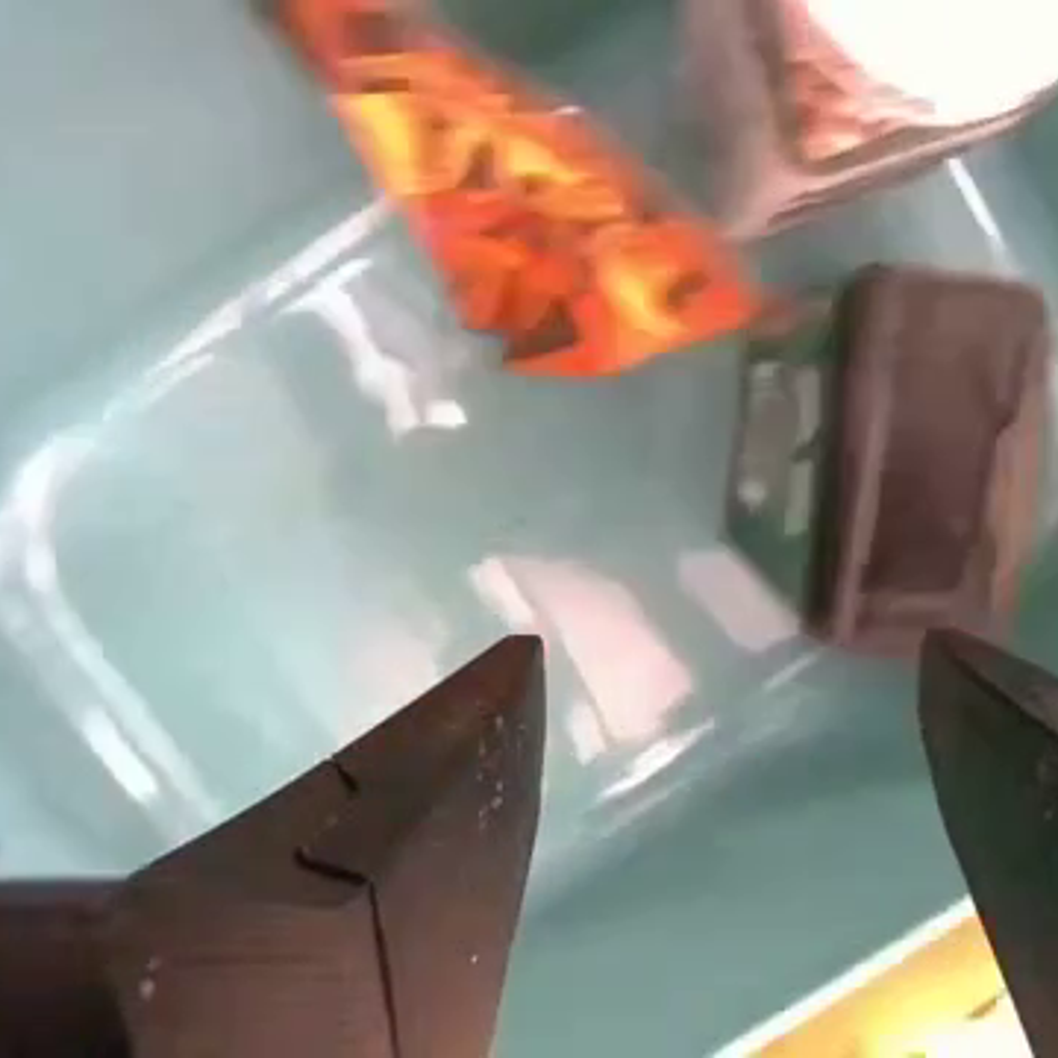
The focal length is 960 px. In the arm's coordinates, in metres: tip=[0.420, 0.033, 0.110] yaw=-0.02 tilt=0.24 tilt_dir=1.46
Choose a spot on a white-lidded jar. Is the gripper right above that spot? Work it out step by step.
White-lidded jar: at (903, 74)
Going straight down, the gripper lands at: (698, 544)
Gap right in the picture ≈ 0.018 m
Gap up in the picture ≈ 0.069 m
Picture right, in the arm's axes = (cos(yaw), sin(yaw)) = (cos(-0.02), sin(-0.02)) = (1.000, -0.020)
Picture up, in the arm's axes = (-sin(yaw), cos(yaw)) = (0.020, 1.000)
Move = gap right × picture right + gap up × picture up = 0.018 × (1.000, -0.020) + 0.069 × (0.020, 1.000) = (0.019, 0.069) m
New position = tip + move = (0.420, 0.033) + (0.019, 0.069) = (0.439, 0.102) m
Length of the move = √(0.019² + 0.069²) = 0.072 m
Lined up (within 0.02 m)? 0.072 ≥ 0.02, so no
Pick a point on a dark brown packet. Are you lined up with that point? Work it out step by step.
Dark brown packet: at (903, 442)
Going straight down, the gripper lands at: (698, 544)
Gap right in the picture ≈ 0.025 m
Gap up in the picture ≈ 0.027 m
Picture right, in the arm's axes = (cos(yaw), sin(yaw)) = (cos(-0.02), sin(-0.02)) = (1.000, -0.020)
Picture up, in the arm's axes = (-sin(yaw), cos(yaw)) = (0.020, 1.000)
Move = gap right × picture right + gap up × picture up = 0.025 × (1.000, -0.020) + 0.027 × (0.020, 1.000) = (0.026, 0.026) m
New position = tip + move = (0.420, 0.033) + (0.026, 0.026) = (0.446, 0.059) m
Length of the move = √(0.026² + 0.026²) = 0.037 m
Lined up (within 0.02 m)? 0.037 ≥ 0.02, so no
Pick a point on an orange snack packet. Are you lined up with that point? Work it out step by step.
Orange snack packet: at (524, 189)
Going straight down, the gripper lands at: (698, 544)
Gap right in the picture ≈ -0.029 m
Gap up in the picture ≈ 0.061 m
Picture right, in the arm's axes = (cos(yaw), sin(yaw)) = (cos(-0.02), sin(-0.02)) = (1.000, -0.020)
Picture up, in the arm's axes = (-sin(yaw), cos(yaw)) = (0.020, 1.000)
Move = gap right × picture right + gap up × picture up = -0.029 × (1.000, -0.020) + 0.061 × (0.020, 1.000) = (-0.028, 0.062) m
New position = tip + move = (0.420, 0.033) + (-0.028, 0.062) = (0.392, 0.095) m
Length of the move = √((-0.028)² + 0.062²) = 0.068 m
Lined up (within 0.02 m)? 0.068 ≥ 0.02, so no
